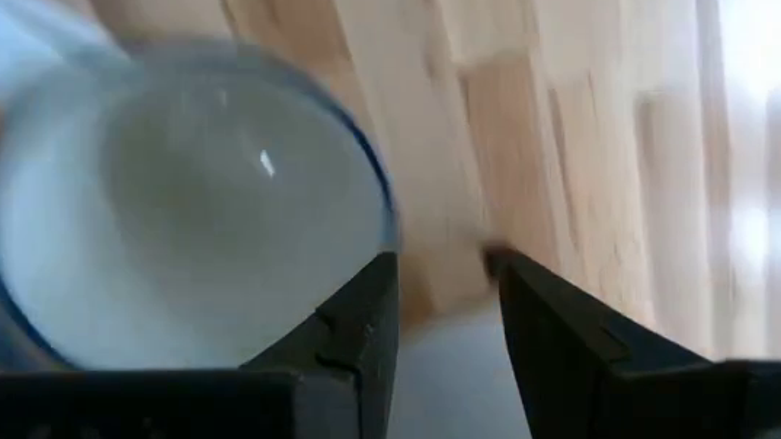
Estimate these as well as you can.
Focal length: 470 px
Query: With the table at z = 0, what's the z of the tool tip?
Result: 12.0 cm
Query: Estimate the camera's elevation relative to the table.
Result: 21.3 cm
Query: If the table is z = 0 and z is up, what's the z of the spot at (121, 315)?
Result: 10.0 cm
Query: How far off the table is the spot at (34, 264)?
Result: 10.5 cm
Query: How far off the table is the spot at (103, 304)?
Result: 10.0 cm
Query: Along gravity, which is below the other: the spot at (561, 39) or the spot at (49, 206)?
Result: the spot at (561, 39)
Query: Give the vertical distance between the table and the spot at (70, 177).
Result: 10.1 cm
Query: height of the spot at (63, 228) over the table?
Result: 10.0 cm
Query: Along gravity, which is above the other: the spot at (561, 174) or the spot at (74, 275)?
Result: the spot at (74, 275)
